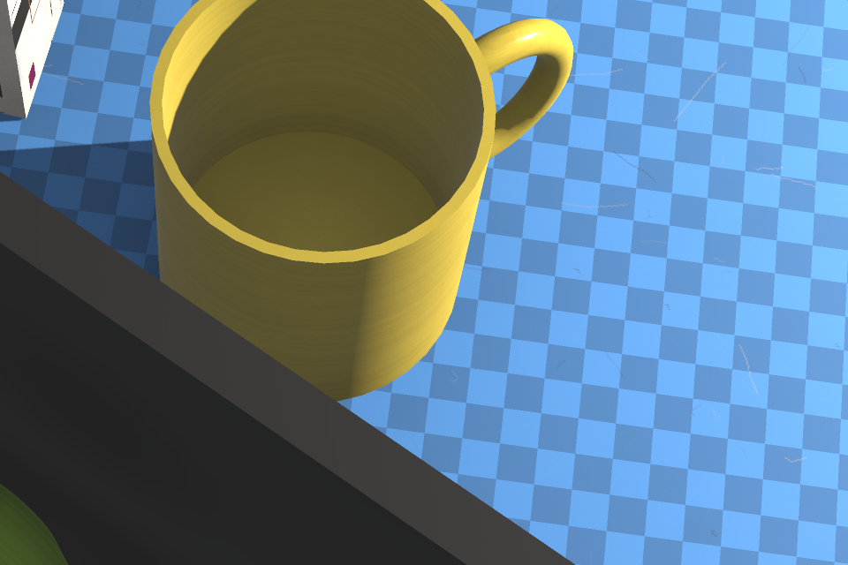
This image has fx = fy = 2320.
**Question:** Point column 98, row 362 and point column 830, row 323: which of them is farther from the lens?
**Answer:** Point column 830, row 323.

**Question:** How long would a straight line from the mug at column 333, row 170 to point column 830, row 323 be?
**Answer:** Approx. 5.9 in.

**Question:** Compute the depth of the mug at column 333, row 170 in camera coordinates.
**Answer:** Approx. 26.4 in.

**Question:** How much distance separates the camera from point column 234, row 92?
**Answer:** Approx. 25.1 in.

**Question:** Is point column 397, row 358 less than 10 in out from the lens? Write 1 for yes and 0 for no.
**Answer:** 0

